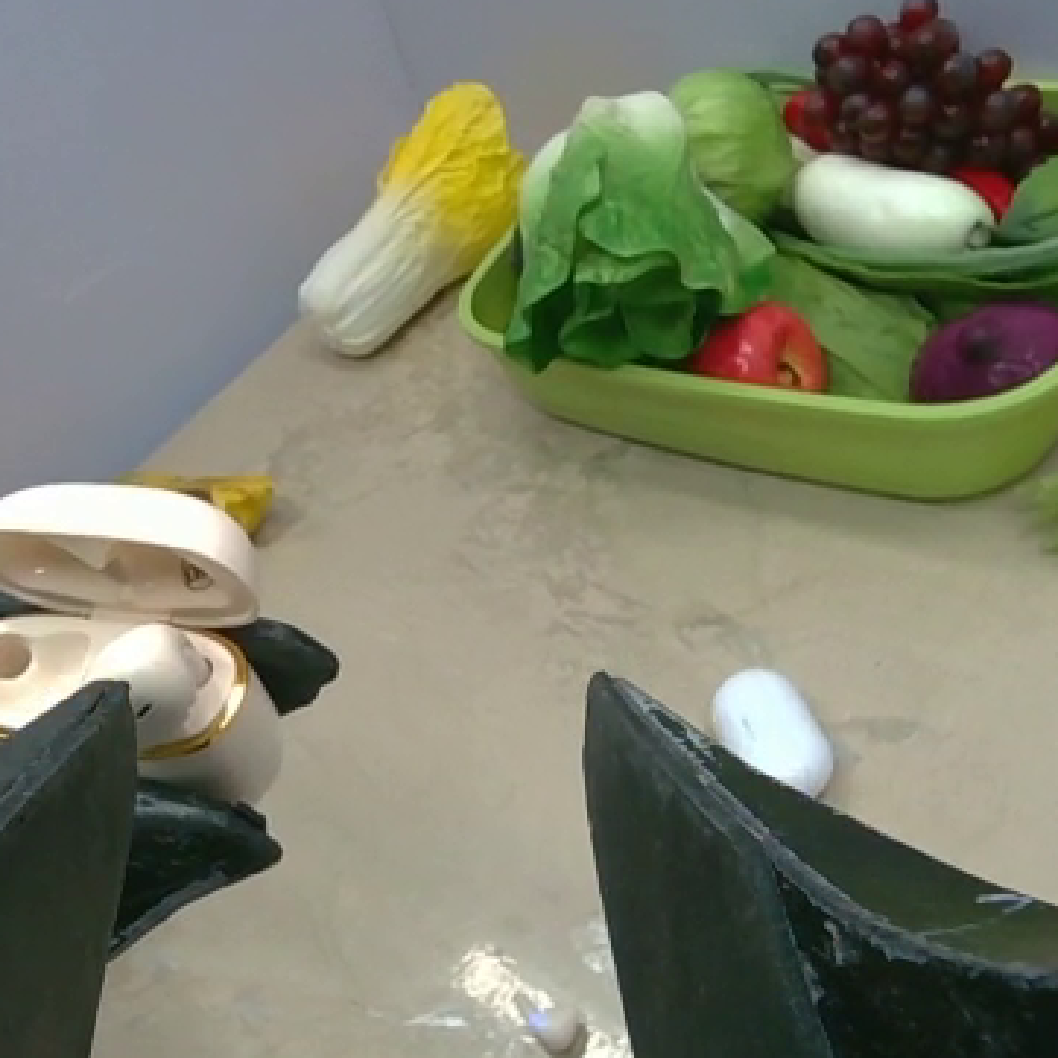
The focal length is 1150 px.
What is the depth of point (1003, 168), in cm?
60.4
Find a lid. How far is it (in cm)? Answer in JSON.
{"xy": [80, 547], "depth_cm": 17.6}
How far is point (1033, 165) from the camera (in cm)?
60.2
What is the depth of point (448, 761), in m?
0.568
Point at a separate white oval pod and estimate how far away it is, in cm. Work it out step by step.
Position in the image: (767, 729)
Edges: (726, 682), (825, 781)
Span in the image = sqrt((825 - 726)**2 + (781 - 682)**2) = 140 px
Physical span ~ 5.9 cm
Depth = focal length * physical span / span in the image = 1150 * 5.9 / 140 = 48.5 cm
